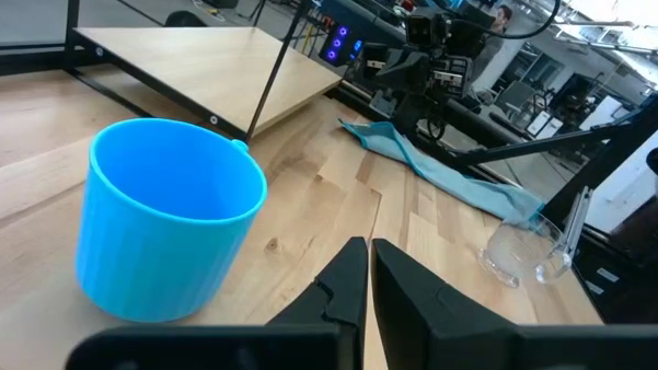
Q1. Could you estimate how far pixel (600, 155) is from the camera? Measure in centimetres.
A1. 64.2 cm

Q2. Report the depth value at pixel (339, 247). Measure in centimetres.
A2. 36.7 cm

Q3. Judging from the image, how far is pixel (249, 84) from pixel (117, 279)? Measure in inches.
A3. 14.3 in

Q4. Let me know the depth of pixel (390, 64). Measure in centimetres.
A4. 53.0 cm

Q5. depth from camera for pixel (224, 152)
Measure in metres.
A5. 0.216 m

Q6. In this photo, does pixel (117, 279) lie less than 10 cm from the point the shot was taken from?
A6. no

